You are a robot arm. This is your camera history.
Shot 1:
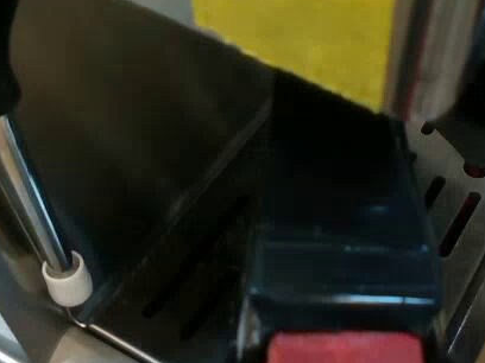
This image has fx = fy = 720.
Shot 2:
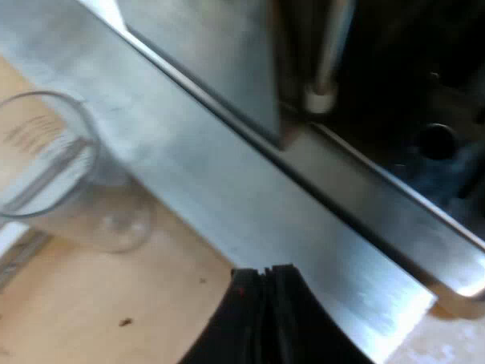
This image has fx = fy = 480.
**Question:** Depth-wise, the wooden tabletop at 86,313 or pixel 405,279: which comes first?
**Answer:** Pixel 405,279.

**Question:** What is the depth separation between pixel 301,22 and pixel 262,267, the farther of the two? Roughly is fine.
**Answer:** Roughly 0.05 m.

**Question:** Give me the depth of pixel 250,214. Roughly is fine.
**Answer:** Roughly 0.23 m.

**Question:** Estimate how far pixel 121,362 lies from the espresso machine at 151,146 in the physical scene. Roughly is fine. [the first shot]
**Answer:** Roughly 0.08 m.

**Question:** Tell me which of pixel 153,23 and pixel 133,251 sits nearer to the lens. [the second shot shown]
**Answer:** Pixel 153,23.

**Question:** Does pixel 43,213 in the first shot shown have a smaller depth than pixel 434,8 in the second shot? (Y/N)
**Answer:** Y.

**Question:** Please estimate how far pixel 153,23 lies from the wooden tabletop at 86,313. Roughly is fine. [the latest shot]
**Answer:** Roughly 0.16 m.

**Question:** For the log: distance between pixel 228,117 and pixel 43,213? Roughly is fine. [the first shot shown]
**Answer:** Roughly 0.11 m.

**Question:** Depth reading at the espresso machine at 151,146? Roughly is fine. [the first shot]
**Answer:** Roughly 0.26 m.

